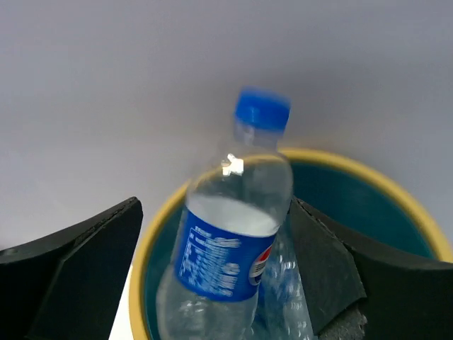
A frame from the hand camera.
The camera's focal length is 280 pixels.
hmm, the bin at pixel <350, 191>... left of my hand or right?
Right.
